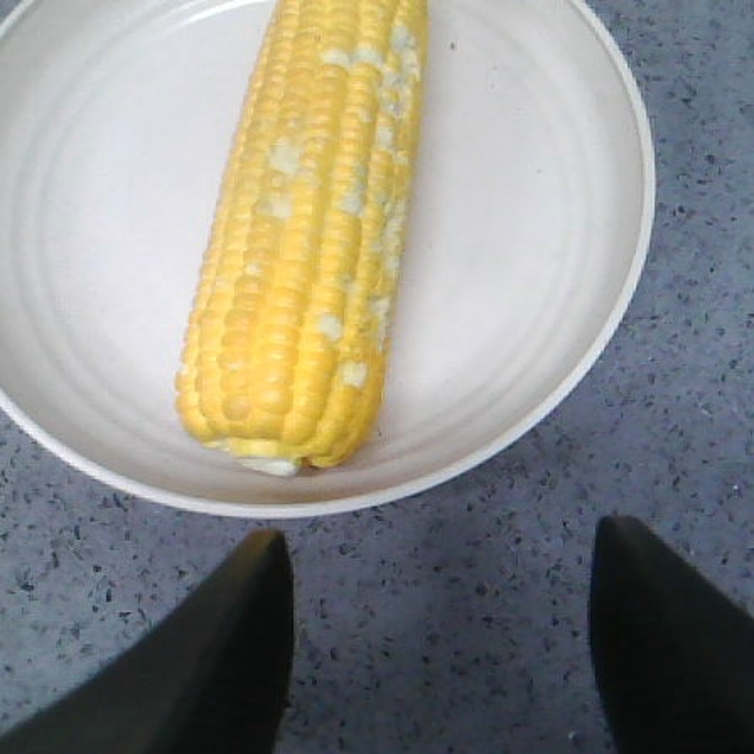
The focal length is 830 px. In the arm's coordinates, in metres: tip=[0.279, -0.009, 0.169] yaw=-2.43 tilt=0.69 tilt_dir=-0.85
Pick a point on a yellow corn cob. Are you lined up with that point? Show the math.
Yellow corn cob: at (280, 378)
Going straight down, the gripper lands at: (432, 600)
Gap right in the picture ≈ -0.034 m
Gap up in the picture ≈ 0.044 m
Picture right, in the arm's axes = (cos(yaw), sin(yaw)) = (cos(-2.43), sin(-2.43)) = (-0.757, -0.653)
Picture up, in the arm's axes = (-sin(yaw), cos(yaw)) = (0.653, -0.757)
Move = gap right · picture right + gap up · picture up = -0.034 · (-0.757, -0.653) + 0.044 · (0.653, -0.757) = (0.054, -0.011) m
Goal = tip + move = (0.279, -0.009) + (0.054, -0.011) = (0.333, -0.020) m
Distance to move = √(0.054² + (-0.011)²) = 0.055 m
Lined up (within 0.02 m)? 0.055 ≥ 0.02, so no
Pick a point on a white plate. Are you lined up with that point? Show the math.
White plate: at (81, 152)
Going straight down, the gripper lands at: (432, 600)
Gap right in the picture ≈ -0.104 m
Gap up in the picture ≈ 0.127 m
Picture right, in the arm's axes = (cos(yaw), sin(yaw)) = (cos(-2.43), sin(-2.43)) = (-0.757, -0.653)
Picture up, in the arm's axes = (-sin(yaw), cos(yaw)) = (0.653, -0.757)
Move = gap right · picture right + gap up · picture up = -0.104 · (-0.757, -0.653) + 0.127 · (0.653, -0.757) = (0.162, -0.028) m
Goal = tip + move = (0.279, -0.009) + (0.162, -0.028) = (0.441, -0.037) m
Distance to move = √(0.162² + (-0.028)²) = 0.164 m
Lined up (within 0.02 m)? 0.164 ≥ 0.02, so no
